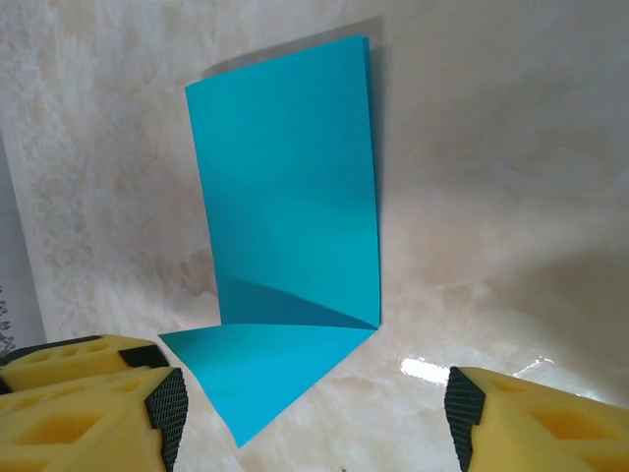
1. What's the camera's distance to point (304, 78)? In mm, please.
137 mm.
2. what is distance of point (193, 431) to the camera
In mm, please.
269 mm.
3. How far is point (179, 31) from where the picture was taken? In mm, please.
192 mm.
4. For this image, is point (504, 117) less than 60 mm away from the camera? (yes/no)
No.
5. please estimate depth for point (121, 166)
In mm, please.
273 mm.
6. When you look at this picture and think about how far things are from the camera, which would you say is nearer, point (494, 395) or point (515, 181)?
Point (494, 395).
